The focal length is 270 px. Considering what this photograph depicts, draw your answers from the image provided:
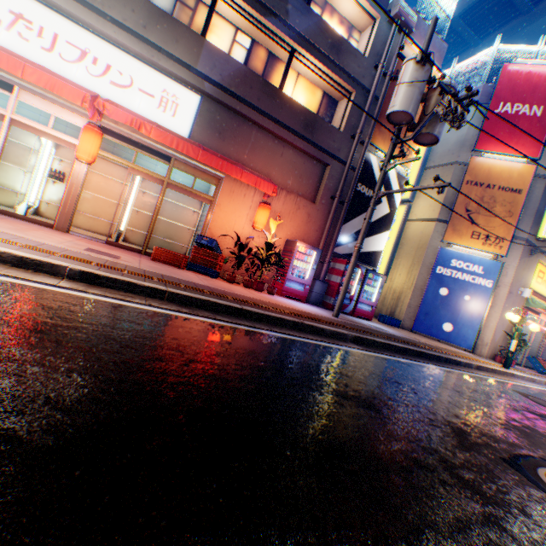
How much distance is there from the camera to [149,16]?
7523 mm

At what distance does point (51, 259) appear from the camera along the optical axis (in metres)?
3.92

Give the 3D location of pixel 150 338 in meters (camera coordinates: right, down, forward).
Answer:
(-1.28, 0.68, 2.86)

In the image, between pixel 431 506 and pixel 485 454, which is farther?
pixel 485 454

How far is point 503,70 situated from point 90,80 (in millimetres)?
17674

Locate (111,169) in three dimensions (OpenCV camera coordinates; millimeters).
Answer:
(-5487, -3518, 9266)

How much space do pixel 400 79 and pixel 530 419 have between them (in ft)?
28.3

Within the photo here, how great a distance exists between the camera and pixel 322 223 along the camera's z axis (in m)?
11.0

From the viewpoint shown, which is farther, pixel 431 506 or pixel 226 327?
pixel 226 327

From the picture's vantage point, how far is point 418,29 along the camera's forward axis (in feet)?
37.6

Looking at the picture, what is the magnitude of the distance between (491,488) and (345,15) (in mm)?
14913

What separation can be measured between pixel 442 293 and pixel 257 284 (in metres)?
9.70

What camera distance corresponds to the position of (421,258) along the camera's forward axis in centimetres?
1380

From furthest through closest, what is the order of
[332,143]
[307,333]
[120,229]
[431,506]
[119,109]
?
[332,143]
[120,229]
[119,109]
[307,333]
[431,506]

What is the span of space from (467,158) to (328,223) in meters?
8.82

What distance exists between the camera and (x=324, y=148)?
34.3ft

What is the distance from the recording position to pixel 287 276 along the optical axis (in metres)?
9.62

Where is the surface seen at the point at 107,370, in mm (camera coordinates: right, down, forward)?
(-1219, 721, 2016)

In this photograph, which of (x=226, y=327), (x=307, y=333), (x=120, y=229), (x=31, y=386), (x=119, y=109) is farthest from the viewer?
(x=120, y=229)

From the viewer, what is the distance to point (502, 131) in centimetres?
1296

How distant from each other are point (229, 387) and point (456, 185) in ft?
51.3

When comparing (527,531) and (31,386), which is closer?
(31,386)

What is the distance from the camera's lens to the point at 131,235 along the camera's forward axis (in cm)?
984
